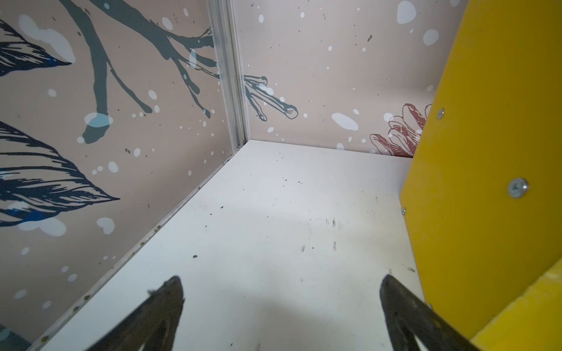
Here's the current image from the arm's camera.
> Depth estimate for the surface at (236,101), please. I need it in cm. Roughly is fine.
Its depth is about 50 cm.
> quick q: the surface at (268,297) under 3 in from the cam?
no
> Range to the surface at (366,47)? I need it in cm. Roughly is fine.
About 39 cm.
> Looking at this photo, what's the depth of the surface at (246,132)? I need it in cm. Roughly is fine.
It's 55 cm away.
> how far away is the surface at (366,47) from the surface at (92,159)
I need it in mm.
I get 482 mm.
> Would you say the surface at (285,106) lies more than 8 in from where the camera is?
yes
